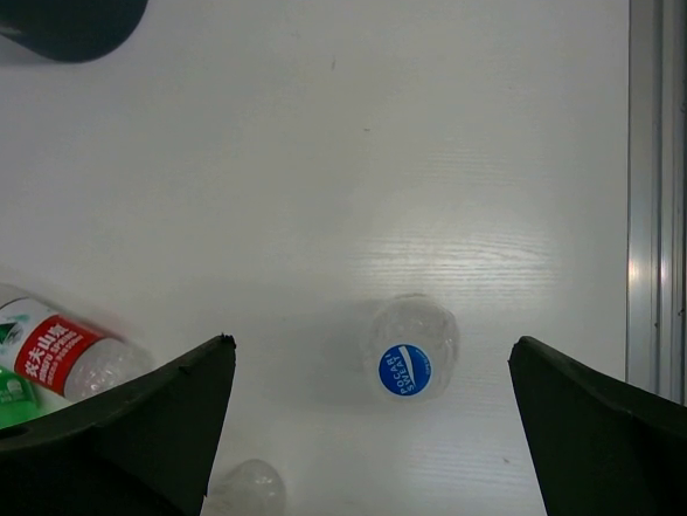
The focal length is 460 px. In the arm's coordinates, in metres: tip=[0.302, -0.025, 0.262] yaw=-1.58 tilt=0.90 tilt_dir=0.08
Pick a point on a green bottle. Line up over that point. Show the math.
Green bottle: at (16, 398)
Spot straight below the gripper: (405, 313)
Gap right in the image ≈ -0.358 m
Gap up in the image ≈ -0.077 m
Image right, in the arm's axes = (cos(yaw), sin(yaw)) = (cos(-1.58), sin(-1.58)) = (-0.009, -1.000)
Image up, in the arm's axes = (-sin(yaw), cos(yaw)) = (1.000, -0.009)
Move = gap right · image right + gap up · image up = -0.358 · (-0.009, -1.000) + (-0.077) · (1.000, -0.009) = (-0.074, 0.359) m
New position = tip + move = (0.302, -0.025) + (-0.074, 0.359) = (0.228, 0.334) m
Length of the move = √((-0.074)² + 0.359²) = 0.367 m
Lined up already (within 0.02 m)? 0.367 ≥ 0.02, so no
